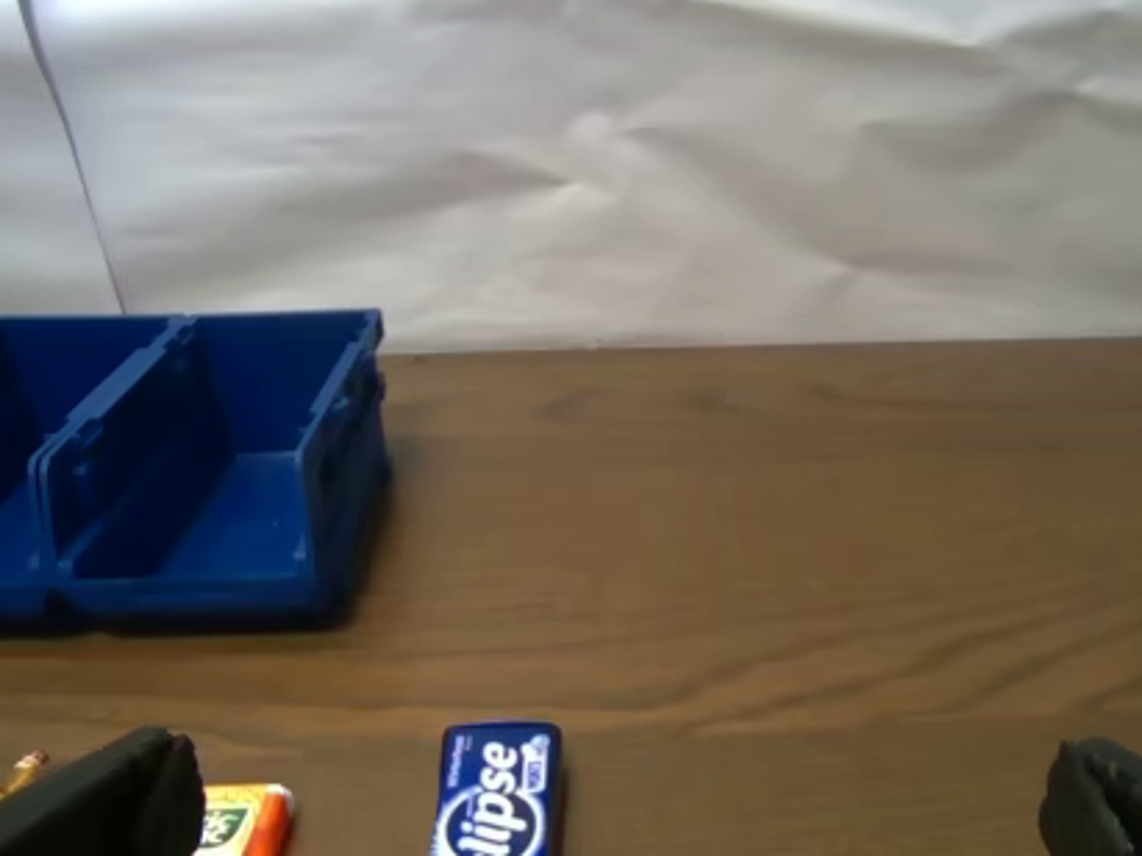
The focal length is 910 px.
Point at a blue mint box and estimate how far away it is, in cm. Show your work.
Pixel: (498, 824)
Endpoints: (434, 834), (556, 839)
Size in the image = √((556 − 434)² + (839 − 834)²) = 122 px
True size ≈ 3.5 cm
Distance from the camera = focal length × true size ÷ size in the image = 910 × 3.5 ÷ 122 = 26.1 cm
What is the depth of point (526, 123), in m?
0.531
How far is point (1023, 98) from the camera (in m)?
0.547
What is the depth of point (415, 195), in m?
0.549
